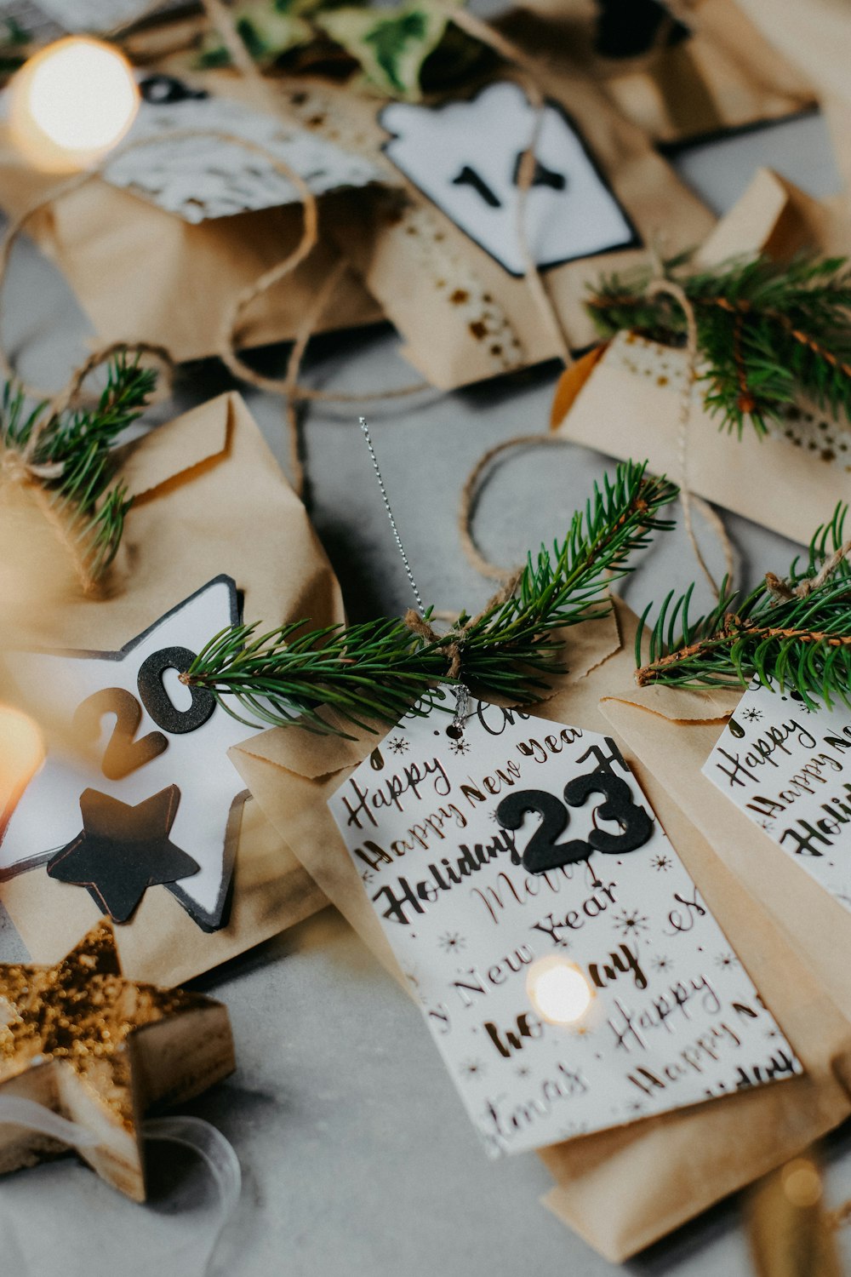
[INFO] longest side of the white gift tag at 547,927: 9.4 centimeters
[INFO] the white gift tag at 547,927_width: 6.0 centimeters
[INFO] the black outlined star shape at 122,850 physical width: 3.0 centimeters
